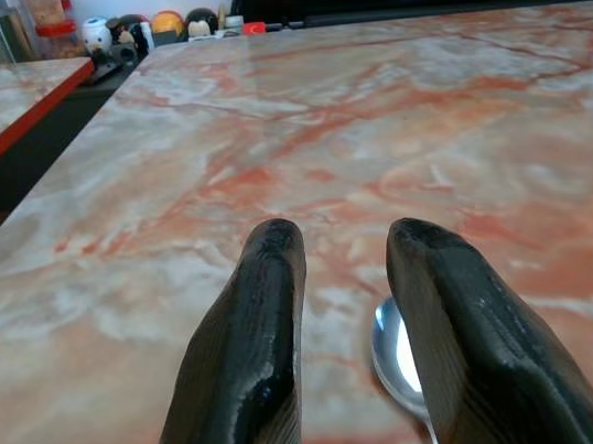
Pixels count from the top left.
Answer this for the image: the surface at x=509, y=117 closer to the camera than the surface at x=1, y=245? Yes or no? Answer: No
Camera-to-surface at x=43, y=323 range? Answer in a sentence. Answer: The z-distance from the camera to the surface at x=43, y=323 is 10.1 inches.
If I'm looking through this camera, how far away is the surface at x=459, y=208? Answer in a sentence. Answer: The camera is separated from the surface at x=459, y=208 by 12.0 inches.
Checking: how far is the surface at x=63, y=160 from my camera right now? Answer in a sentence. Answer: The z-distance from the camera to the surface at x=63, y=160 is 17.0 inches.
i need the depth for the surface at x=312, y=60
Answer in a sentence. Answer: The surface at x=312, y=60 lies at roughly 24.5 inches from the camera.
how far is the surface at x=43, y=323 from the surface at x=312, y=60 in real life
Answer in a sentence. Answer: Taking depth into account, the surface at x=312, y=60 and the surface at x=43, y=323 are 19.5 inches apart.
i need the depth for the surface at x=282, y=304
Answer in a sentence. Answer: From the lens, the surface at x=282, y=304 is about 2.6 inches away.
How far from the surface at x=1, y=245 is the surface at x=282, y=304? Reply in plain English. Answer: Straight-line distance, the surface at x=282, y=304 to the surface at x=1, y=245: 13.2 inches.
